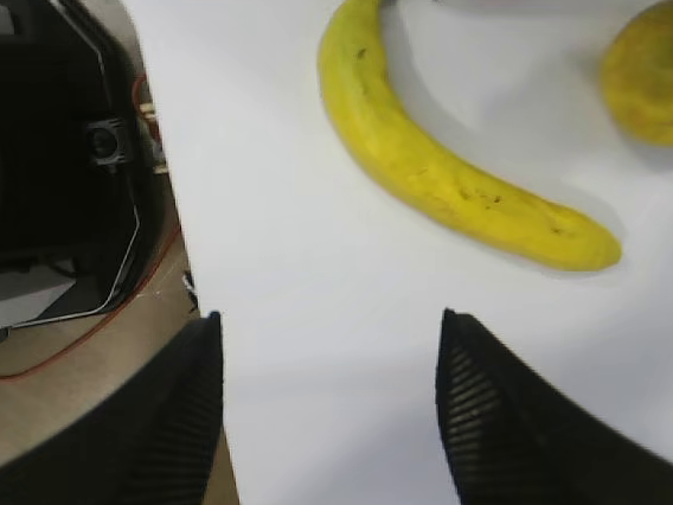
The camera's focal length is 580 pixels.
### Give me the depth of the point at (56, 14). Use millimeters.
approx. 311 millimeters

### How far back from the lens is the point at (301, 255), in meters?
approx. 0.334 meters

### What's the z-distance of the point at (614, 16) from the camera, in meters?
approx. 0.350 meters

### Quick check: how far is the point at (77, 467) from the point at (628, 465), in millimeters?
approx. 65 millimeters

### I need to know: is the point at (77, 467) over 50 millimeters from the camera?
yep

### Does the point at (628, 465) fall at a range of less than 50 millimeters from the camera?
nope

